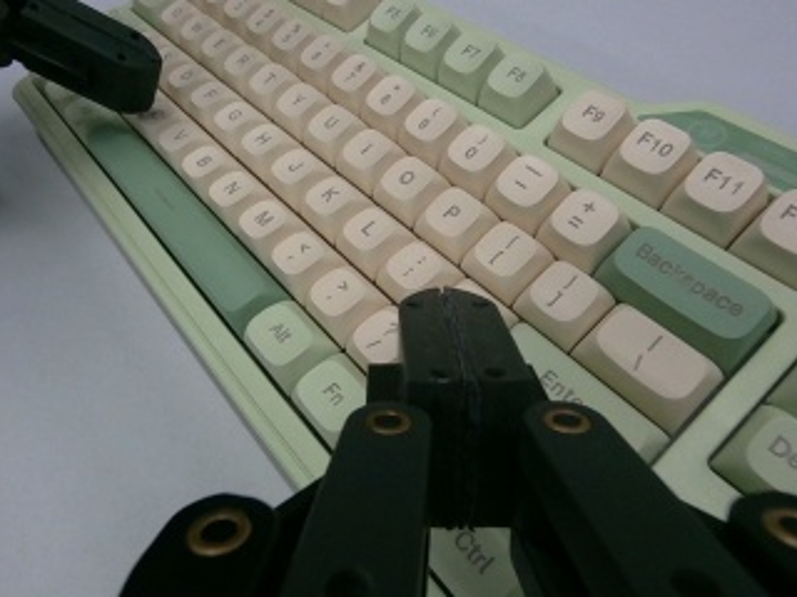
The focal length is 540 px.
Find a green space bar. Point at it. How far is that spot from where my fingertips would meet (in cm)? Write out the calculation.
Where the fingertips would meet: at (437, 329), depth: about 11.2 cm
Green space bar: at (230, 277), depth: about 15.5 cm
Forward = object depth - fingertip depth = 15.5 - 11.2 = 4.3 cm
Right of the fingertips: about -5.6 cm
Down from the fingertips: about -1.2 cm
Total distance = sqrt(forward^2 + right^2 + down^2) = sqrt(4.3^2 + (-5.6)^2 + (-1.2)^2) = 7.2 cm
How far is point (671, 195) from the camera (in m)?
0.136
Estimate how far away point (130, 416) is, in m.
0.170
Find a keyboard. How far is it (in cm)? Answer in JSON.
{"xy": [367, 157], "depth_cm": 16.5}
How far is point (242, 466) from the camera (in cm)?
15.4
